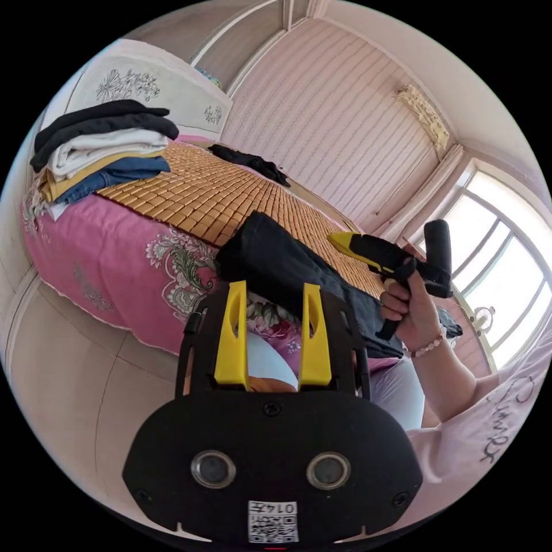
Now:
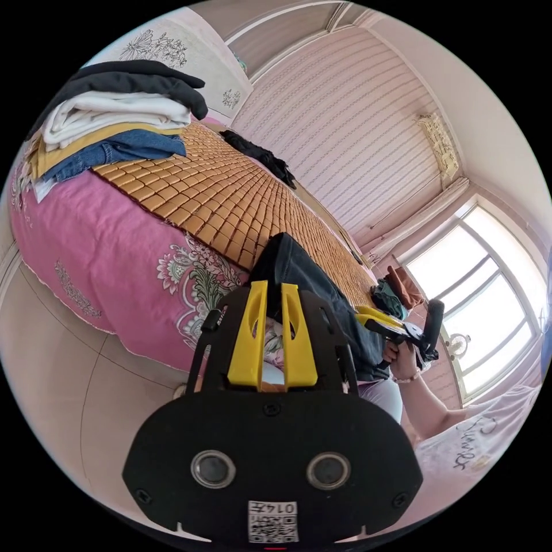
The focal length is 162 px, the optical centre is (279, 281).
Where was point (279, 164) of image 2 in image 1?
[269, 167]
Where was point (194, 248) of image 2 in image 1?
[175, 235]
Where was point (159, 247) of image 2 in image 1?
[148, 236]
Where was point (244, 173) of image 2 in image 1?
[230, 178]
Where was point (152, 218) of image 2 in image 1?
[143, 219]
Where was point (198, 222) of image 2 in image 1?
[181, 217]
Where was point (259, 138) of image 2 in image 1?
[250, 146]
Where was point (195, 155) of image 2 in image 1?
[182, 170]
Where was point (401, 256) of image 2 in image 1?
[412, 237]
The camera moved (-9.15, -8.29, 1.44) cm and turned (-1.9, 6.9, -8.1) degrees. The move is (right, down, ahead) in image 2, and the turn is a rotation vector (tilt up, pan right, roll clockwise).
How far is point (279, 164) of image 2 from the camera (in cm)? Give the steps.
In image 1: (269, 167)
Lens distortion: too large to triangulate
Depth by eye ≈ 125.3 cm
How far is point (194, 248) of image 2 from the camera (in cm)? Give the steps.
In image 1: (175, 235)
Lens distortion: too large to triangulate
Depth by eye ≈ 24.8 cm
